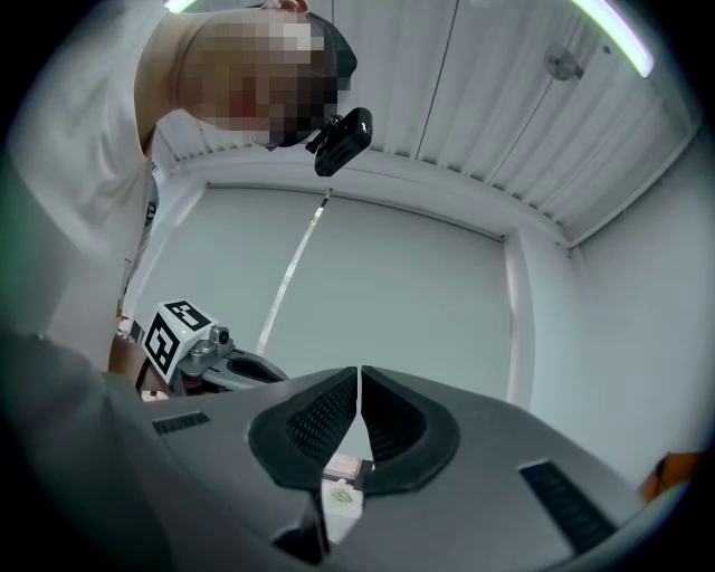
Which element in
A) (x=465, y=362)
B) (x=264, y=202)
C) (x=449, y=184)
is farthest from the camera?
(x=264, y=202)

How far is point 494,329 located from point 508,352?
23.4 cm

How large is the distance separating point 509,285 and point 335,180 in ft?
6.09

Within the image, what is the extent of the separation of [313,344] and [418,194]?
58.73 inches

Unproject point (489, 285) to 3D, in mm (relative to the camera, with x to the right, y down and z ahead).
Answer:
(1102, 26, 1198)

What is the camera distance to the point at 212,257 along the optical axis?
1.24 m

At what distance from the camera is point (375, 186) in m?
1.41

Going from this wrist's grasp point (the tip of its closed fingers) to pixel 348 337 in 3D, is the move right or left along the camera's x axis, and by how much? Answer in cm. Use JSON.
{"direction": "left", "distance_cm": 5.4}

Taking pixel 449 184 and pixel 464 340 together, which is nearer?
pixel 464 340

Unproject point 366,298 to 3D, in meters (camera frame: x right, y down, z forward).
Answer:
(0.063, 0.112, 1.136)

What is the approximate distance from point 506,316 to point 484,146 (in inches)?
55.89

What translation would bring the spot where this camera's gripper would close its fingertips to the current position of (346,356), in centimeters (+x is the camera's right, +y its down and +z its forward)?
(-6.0, 40.9, 88.6)

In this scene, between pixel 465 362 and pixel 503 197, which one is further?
pixel 503 197

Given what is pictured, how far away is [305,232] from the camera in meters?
1.34

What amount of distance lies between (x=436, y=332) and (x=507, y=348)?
2.154 feet

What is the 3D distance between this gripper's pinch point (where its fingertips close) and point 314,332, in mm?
1013

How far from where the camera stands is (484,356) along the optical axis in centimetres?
98.7

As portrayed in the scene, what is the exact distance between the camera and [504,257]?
131.2 centimetres

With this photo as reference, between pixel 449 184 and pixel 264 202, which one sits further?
pixel 264 202

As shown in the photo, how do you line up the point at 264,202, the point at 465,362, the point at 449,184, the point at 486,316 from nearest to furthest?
the point at 465,362, the point at 486,316, the point at 449,184, the point at 264,202

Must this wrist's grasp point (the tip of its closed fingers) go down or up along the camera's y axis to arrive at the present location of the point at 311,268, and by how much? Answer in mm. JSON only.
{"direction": "up", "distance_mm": 154}

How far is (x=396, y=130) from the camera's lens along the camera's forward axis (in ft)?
3.66

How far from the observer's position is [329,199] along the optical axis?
1493 mm

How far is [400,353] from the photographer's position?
1.00 meters

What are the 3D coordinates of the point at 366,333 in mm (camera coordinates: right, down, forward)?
(59, 327, 1049)

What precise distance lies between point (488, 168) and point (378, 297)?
153.4 cm

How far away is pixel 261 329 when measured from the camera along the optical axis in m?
1.04
